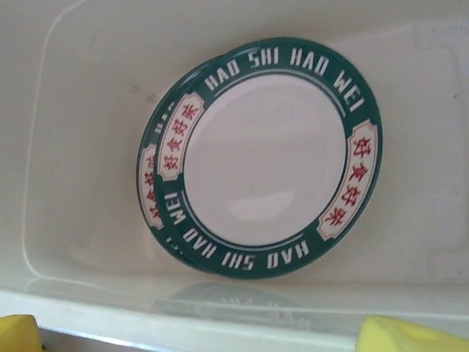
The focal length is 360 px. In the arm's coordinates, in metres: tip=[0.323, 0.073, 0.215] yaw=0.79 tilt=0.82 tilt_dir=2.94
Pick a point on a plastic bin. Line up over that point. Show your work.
Plastic bin: at (37, 167)
Where the gripper would land: (239, 323)
Gap right in the image ≈ -0.183 m
Gap up in the image ≈ 0.093 m
Image right, in the arm's axes = (cos(yaw), sin(yaw)) = (cos(0.79), sin(0.79)) = (0.704, 0.710)
Image up, in the arm's axes = (-sin(yaw), cos(yaw)) = (-0.710, 0.704)
Move = gap right · image right + gap up · image up = -0.183 · (0.704, 0.710) + 0.093 · (-0.710, 0.704) = (-0.195, -0.064) m
Goal = tip + move = (0.323, 0.073) + (-0.195, -0.064) = (0.128, 0.009) m
Distance to move = √((-0.195)² + (-0.064)²) = 0.205 m
Lined up before moving (within 0.02 m)? 0.205 ≥ 0.02, so no
